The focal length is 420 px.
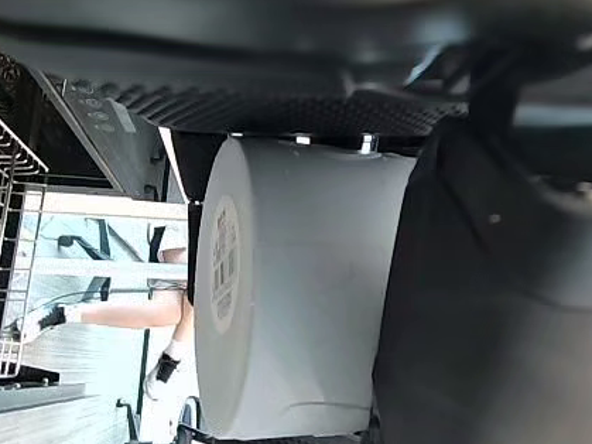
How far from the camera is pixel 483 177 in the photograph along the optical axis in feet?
0.160

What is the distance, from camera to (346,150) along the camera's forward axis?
0.088 meters

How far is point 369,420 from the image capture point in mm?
69

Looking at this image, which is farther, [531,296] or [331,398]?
[331,398]

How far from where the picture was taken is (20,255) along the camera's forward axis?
2.200 ft

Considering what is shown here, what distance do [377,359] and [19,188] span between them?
78.4 centimetres

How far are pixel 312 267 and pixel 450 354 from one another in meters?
0.027

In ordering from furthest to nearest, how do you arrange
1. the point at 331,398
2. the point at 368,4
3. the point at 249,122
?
the point at 249,122, the point at 331,398, the point at 368,4

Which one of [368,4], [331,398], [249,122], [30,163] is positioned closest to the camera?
[368,4]

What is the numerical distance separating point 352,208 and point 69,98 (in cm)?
51.0

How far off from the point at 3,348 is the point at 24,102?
1.118 feet

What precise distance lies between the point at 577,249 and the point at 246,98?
0.056 m

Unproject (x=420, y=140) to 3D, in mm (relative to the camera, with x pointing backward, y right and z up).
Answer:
(-95, 28, 18)

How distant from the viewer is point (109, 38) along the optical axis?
0.166 ft

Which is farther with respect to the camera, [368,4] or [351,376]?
[351,376]

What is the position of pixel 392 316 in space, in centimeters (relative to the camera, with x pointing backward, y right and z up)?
(-6.2, 1.5, -1.4)

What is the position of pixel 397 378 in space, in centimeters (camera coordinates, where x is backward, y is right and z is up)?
(-6.0, 1.5, -2.3)

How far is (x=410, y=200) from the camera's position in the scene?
62 millimetres

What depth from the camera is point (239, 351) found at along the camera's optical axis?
7.2 cm

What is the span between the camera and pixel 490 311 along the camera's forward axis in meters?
0.048

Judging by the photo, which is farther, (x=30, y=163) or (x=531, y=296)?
(x=30, y=163)

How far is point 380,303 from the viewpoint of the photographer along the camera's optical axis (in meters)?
0.070
